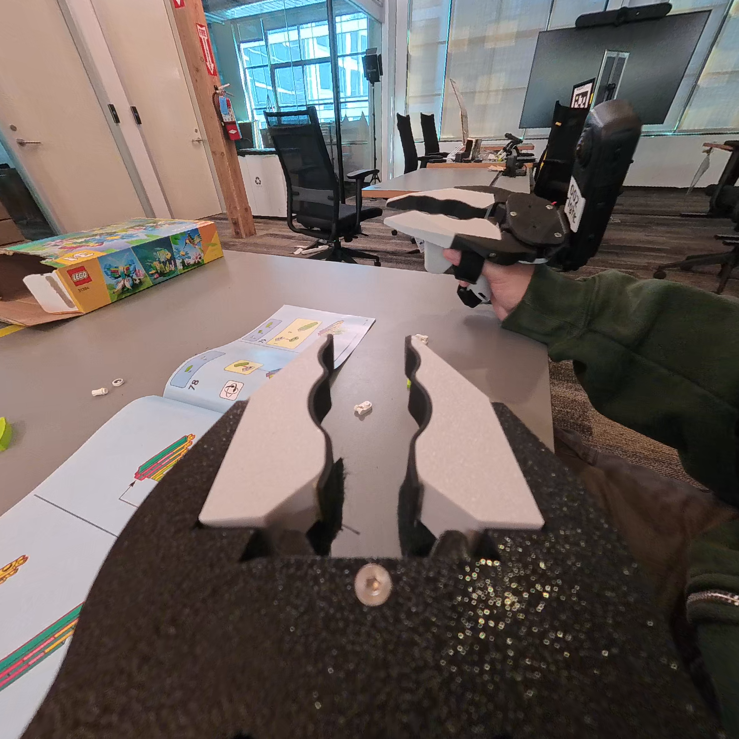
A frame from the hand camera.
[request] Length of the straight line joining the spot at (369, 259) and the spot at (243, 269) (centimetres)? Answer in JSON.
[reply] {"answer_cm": 231.2}
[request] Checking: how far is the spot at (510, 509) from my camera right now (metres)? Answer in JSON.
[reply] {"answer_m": 0.065}
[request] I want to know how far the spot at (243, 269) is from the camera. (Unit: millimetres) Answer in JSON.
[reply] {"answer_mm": 528}
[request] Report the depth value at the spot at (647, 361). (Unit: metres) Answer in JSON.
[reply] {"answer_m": 0.270}
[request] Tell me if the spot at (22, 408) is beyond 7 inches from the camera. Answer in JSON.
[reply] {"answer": true}
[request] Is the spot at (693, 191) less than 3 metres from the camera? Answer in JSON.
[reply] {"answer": false}
